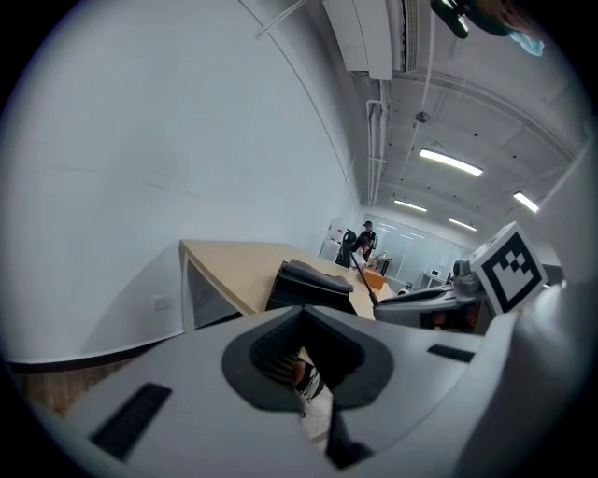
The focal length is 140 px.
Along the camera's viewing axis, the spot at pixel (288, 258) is 0.890 m out.
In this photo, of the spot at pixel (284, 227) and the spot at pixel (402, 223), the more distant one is the spot at pixel (402, 223).
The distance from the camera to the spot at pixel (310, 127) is 1.127 m.
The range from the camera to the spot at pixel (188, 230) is 0.589 m.
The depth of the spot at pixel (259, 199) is 0.941 m.
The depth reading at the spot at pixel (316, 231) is 2.077 m.
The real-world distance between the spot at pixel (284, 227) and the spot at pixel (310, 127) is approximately 1.000 m.
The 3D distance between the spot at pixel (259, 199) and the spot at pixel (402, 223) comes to 5.425 m.
